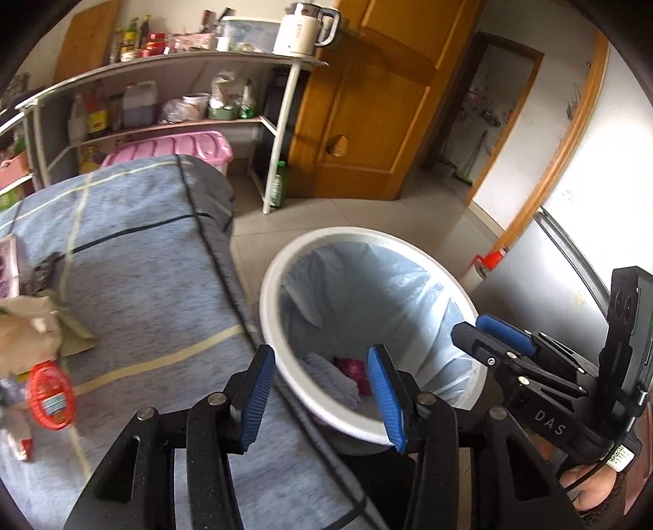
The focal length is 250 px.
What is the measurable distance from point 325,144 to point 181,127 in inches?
27.80

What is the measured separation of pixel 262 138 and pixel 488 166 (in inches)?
80.61

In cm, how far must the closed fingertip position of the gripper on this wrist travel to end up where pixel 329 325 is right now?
23.1

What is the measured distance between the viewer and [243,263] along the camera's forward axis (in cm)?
91.5

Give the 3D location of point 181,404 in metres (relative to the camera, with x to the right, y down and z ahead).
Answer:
(-0.092, 0.076, 0.129)

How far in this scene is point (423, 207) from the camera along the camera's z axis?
5.627 feet

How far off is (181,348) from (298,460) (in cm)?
11.0

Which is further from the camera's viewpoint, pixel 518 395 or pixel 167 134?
pixel 167 134

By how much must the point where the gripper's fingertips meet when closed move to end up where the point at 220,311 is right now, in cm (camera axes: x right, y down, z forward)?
(-8.0, -1.4, 5.1)

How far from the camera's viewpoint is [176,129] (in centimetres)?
83.4

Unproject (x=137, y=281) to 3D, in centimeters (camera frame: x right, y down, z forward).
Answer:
(-16.0, -0.3, 17.2)

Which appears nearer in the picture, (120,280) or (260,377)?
(260,377)

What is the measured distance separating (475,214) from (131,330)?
266.3cm

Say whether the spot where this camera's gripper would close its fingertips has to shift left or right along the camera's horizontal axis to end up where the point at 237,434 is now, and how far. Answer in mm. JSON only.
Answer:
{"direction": "left", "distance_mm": 26}

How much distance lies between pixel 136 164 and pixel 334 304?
15.29 inches

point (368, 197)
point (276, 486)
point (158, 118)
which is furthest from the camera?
point (368, 197)

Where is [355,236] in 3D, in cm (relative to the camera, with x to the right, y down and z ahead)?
(3.9, -6.0, 30.2)

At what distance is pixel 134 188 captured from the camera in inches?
9.79

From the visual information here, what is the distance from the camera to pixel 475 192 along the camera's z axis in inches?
80.18

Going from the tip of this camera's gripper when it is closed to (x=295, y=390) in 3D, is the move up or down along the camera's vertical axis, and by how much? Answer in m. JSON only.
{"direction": "down", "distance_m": 0.037}

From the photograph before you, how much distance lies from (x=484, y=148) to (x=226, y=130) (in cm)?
339.8

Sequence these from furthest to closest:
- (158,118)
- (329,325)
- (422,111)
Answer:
(422,111) → (158,118) → (329,325)

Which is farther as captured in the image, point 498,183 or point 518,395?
point 498,183

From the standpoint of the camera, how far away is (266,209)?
3.663 ft

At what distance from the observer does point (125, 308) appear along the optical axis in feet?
0.509

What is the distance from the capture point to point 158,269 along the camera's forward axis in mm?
186

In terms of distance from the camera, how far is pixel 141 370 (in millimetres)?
133
